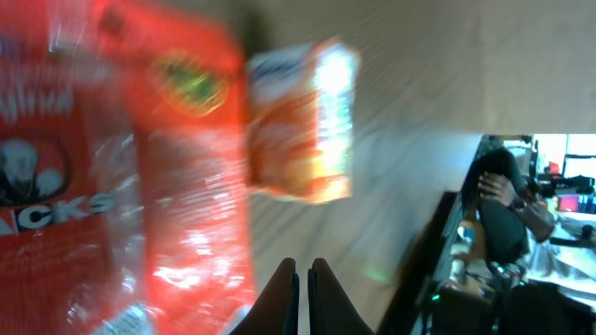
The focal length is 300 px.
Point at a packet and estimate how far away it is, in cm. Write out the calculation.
Position in the image: (303, 74)
Edge pixels: (303, 45), (303, 200)
Apparent size = 200 − 45 = 155 px
Real size ≈ 7.3 cm
Distance from the camera = focal length × real size ÷ apparent size = 300 × 7.3 ÷ 155 = 14.1 cm
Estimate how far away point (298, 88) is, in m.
0.141
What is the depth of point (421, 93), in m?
0.389
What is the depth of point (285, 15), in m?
0.189
